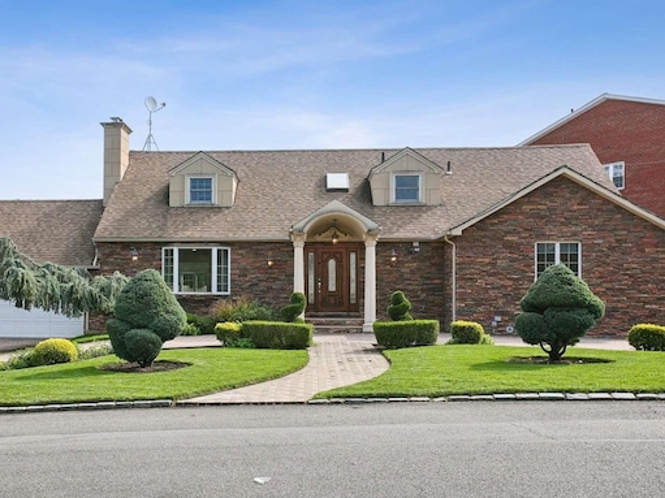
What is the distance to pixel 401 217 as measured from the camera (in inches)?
934

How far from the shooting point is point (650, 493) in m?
5.77

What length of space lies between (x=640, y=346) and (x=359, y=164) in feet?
43.2

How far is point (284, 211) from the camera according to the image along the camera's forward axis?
79.0 feet

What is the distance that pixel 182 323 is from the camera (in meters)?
14.0

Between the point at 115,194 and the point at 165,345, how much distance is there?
8.74 metres

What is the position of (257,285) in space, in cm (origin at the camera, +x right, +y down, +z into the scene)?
(-255, 123, 2298)

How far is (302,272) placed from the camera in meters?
21.9

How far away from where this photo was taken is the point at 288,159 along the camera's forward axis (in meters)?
27.3

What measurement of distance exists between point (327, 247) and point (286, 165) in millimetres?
4898

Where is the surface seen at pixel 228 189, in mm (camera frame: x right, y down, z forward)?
(-3760, -2161, 24559)

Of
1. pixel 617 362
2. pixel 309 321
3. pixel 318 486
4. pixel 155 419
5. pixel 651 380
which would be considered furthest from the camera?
pixel 309 321

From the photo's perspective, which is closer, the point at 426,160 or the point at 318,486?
the point at 318,486

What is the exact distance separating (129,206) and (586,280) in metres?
15.6

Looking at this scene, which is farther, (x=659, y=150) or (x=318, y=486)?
(x=659, y=150)

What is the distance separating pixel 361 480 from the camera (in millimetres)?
6199

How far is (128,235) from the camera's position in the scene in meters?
22.8

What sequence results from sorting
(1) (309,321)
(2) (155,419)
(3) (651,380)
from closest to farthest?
(2) (155,419), (3) (651,380), (1) (309,321)

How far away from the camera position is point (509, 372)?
40.8 ft

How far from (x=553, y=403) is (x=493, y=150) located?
61.9 feet

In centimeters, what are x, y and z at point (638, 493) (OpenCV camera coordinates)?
(254, 203, 578)

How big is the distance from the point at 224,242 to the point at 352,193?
16.8ft

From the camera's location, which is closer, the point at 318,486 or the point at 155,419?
the point at 318,486
